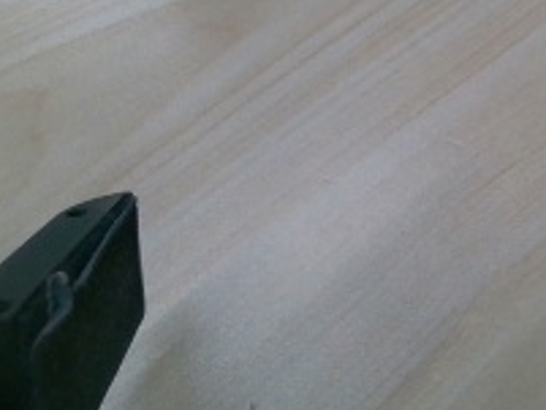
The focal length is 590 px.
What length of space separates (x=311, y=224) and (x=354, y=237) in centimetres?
1.1

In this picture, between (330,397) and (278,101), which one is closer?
(330,397)

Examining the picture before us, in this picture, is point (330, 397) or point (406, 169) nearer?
point (330, 397)

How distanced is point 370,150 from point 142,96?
59 mm

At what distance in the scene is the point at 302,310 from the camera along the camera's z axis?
130mm

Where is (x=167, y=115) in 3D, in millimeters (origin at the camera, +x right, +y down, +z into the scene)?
(-26, -23, 149)

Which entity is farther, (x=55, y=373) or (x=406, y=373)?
(x=406, y=373)

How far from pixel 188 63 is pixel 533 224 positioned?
0.10 metres

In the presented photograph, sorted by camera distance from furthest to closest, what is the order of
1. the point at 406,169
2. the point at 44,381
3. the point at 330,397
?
the point at 406,169 → the point at 330,397 → the point at 44,381

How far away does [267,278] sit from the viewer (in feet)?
0.43

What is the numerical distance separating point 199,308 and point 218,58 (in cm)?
6.7

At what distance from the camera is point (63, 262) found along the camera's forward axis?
0.07 metres

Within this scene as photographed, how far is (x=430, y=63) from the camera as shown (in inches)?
6.20

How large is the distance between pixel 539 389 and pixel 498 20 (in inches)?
4.00

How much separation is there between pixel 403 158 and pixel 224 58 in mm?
54

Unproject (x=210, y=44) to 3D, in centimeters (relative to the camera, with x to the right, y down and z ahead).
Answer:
(-1.7, -4.3, 15.8)

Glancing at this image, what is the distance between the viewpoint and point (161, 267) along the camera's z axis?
133 mm

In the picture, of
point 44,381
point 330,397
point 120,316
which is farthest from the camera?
point 330,397

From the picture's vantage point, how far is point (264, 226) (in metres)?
0.14

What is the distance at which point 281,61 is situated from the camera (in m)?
0.16

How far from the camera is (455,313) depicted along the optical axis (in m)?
0.13

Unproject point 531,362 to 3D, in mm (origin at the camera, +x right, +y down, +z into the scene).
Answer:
(56, 34, 125)

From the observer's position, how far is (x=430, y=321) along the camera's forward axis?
0.13 m
